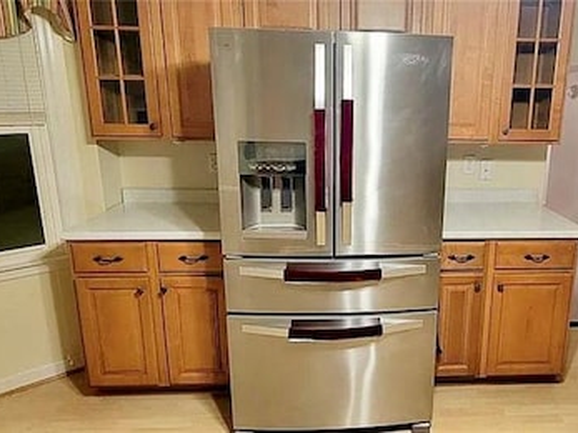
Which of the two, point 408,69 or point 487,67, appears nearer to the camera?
point 408,69

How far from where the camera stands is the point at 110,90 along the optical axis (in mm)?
2508

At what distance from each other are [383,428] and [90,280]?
1.41 metres

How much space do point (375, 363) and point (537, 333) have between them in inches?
33.5

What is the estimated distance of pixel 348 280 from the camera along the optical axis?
75.7 inches

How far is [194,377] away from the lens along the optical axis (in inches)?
96.7

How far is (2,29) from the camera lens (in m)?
2.42

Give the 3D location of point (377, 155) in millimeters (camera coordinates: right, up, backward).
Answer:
(322, 219, -1799)

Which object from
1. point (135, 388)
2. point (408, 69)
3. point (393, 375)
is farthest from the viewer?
point (135, 388)

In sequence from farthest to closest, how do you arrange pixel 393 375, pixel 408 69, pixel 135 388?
1. pixel 135 388
2. pixel 393 375
3. pixel 408 69

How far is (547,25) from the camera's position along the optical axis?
7.11 feet

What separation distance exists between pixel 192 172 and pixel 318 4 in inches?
43.2

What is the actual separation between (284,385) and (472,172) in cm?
148

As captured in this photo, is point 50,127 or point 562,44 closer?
point 562,44

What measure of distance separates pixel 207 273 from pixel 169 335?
352 millimetres

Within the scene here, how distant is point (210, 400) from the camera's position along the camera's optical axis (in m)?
2.48

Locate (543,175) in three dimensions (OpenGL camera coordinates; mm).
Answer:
(1408, 227, -2608)

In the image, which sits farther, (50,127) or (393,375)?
(50,127)

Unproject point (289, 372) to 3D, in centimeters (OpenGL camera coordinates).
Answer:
(1, -63, -206)

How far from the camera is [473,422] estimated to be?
7.05 ft

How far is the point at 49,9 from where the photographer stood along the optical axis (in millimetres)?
2391

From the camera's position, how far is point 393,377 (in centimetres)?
205

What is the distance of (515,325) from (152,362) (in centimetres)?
168
